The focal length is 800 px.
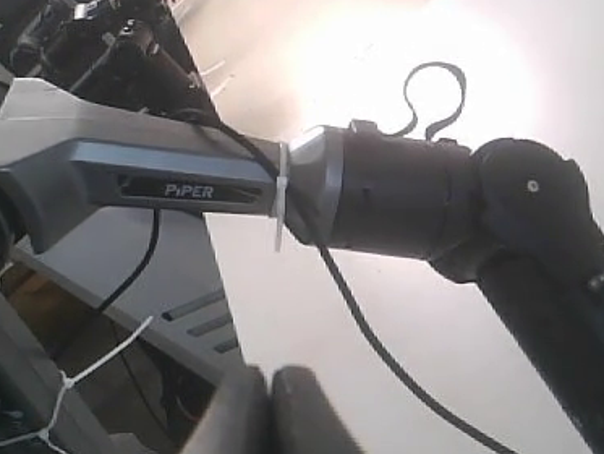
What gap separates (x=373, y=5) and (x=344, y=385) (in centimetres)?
67.7

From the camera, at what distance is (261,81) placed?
125.7 cm

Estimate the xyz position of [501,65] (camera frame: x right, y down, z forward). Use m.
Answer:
(0.206, -0.168, 0.848)

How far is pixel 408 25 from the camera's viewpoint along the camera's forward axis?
1.052 metres

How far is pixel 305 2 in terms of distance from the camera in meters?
1.378

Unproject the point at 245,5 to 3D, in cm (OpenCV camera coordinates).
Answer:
(-11.4, -44.4, 159.4)

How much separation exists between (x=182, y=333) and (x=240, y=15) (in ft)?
2.273

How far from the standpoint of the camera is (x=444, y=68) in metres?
0.916

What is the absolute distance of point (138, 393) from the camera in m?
2.061

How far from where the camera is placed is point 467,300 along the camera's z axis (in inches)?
25.71

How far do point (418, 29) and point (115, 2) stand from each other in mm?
565

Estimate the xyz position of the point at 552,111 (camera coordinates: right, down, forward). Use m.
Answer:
(0.228, -0.106, 0.749)

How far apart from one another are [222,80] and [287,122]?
1.123 ft

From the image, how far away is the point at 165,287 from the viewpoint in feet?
5.632

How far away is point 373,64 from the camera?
3.431 ft

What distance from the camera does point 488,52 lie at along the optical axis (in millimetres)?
880

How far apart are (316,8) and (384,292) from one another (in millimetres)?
725

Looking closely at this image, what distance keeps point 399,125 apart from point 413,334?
310mm
